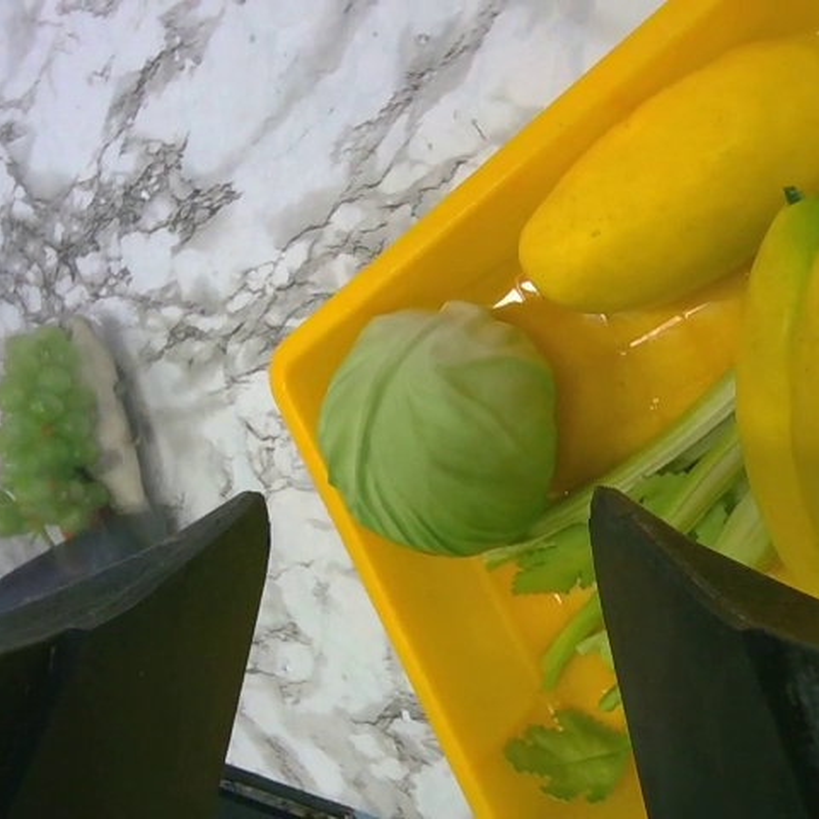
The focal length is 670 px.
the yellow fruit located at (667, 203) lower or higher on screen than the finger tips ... higher
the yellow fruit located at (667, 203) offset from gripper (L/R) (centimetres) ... right 7
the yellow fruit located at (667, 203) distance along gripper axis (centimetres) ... 9
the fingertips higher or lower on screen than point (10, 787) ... higher
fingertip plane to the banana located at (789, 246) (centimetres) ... 7
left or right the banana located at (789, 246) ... right
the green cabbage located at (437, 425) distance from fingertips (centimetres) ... 8
